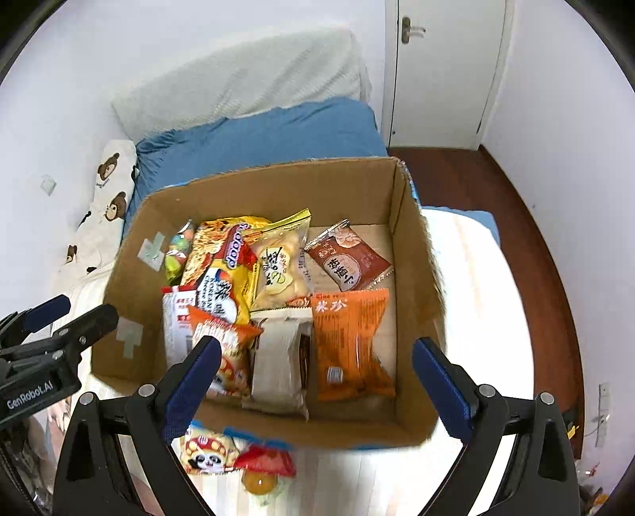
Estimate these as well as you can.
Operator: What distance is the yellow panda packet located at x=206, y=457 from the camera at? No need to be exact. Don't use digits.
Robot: Nineteen centimetres.
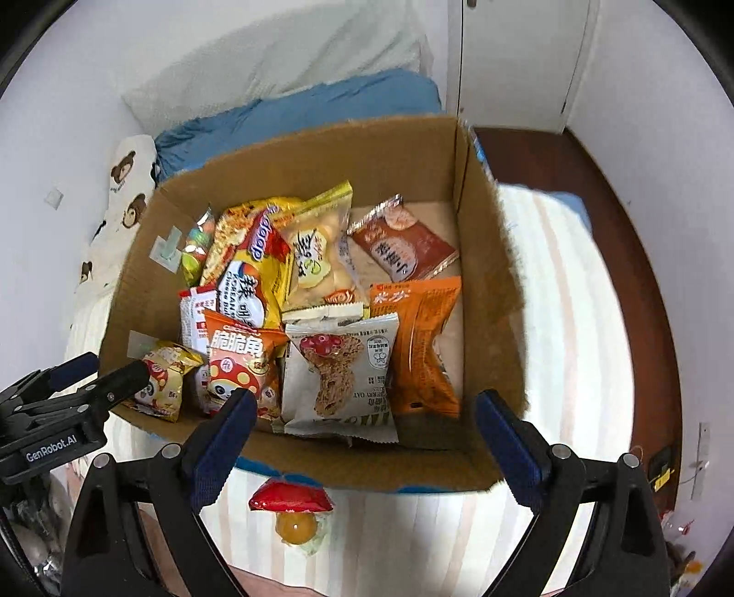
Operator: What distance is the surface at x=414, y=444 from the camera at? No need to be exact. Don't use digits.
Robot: Twenty-one centimetres.
